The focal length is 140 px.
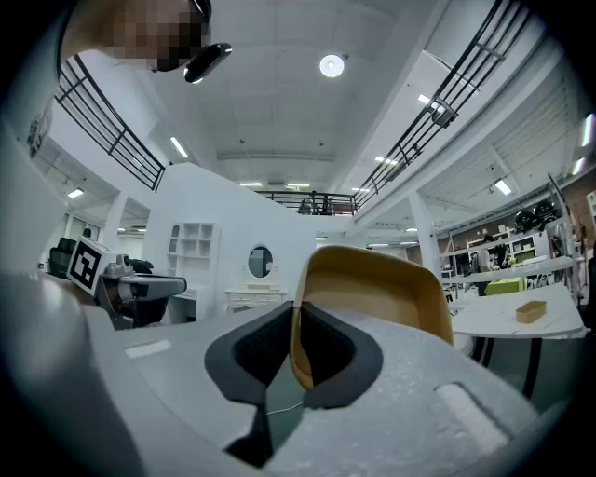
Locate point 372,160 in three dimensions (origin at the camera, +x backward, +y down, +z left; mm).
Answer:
(-5570, -3314, -3486)

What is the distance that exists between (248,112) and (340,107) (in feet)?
10.189

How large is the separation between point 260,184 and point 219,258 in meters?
5.582

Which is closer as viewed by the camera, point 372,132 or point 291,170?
point 372,132

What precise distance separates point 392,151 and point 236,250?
4.027 metres

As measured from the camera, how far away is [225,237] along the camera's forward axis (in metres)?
2.450

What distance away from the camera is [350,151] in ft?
15.096

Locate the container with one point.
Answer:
[372, 289]

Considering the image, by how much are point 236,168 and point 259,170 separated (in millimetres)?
1152

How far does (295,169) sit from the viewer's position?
20.846ft

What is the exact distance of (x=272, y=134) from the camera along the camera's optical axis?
4.734 m

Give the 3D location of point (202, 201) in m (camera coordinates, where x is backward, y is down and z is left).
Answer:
(-2.556, -0.648, 1.946)

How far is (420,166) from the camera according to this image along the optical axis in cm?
176.8

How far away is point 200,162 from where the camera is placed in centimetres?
471.5

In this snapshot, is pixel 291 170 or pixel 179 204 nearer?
pixel 179 204

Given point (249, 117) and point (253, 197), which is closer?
point (253, 197)

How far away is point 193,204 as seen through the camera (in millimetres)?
2517

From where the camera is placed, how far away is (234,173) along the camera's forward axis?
6.532m
